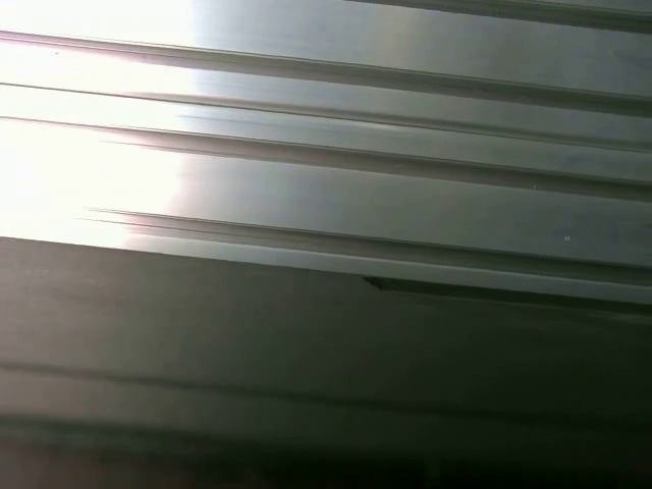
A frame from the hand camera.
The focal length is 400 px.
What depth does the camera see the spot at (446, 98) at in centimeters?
Roughly 19 cm

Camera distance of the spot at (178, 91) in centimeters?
Roughly 19 cm

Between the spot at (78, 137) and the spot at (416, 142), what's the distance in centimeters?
Roughly 17 cm

